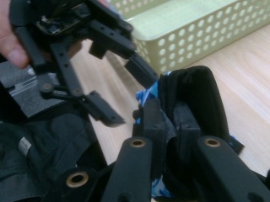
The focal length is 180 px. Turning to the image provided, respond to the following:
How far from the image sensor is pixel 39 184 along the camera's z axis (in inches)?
11.74

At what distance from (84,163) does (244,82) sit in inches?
11.11

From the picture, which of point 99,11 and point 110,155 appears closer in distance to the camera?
point 99,11

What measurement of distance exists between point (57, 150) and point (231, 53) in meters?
0.347

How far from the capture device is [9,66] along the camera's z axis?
1.567m

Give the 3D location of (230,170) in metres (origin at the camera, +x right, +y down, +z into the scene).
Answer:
(0.029, 0.021, 0.053)

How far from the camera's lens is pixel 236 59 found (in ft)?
0.898

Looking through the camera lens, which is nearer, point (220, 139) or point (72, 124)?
point (220, 139)

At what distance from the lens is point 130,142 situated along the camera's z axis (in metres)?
0.070

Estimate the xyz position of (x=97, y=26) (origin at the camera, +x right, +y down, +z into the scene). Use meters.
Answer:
(-0.035, -0.071, 0.176)

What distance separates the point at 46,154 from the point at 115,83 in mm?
183

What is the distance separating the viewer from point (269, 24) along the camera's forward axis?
302 mm

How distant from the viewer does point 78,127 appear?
14.52 inches

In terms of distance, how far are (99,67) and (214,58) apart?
0.196 m

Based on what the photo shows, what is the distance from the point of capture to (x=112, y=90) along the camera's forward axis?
29.1cm

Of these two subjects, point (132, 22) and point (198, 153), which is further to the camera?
point (132, 22)

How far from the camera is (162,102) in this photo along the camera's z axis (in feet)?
0.315
